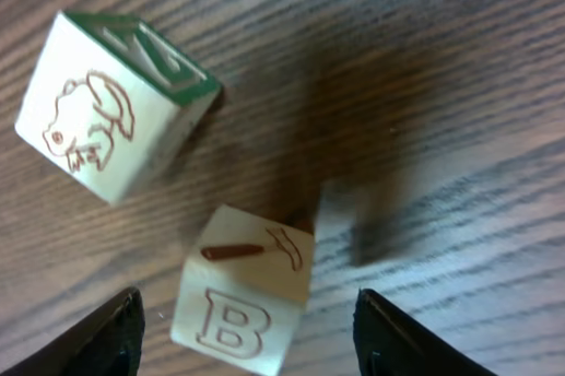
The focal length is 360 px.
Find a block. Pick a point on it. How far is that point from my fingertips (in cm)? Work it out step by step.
Where the fingertips would meet: pixel (246, 308), depth ≈ 9.5 cm
Block: pixel (120, 95), depth ≈ 7.1 cm
Ahead = object depth − fingertip depth = 7.1 − 9.5 = -2.4 cm
Right of the fingertips ≈ -2.5 cm
Down from the fingertips ≈ -5.1 cm
Distance = √(ahead² + right² + down²) = √((-2.4)² + (-2.5)² + (-5.1)²) = 6.2 cm
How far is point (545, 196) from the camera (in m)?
0.09
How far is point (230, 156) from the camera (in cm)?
10.5
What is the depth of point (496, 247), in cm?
9.6
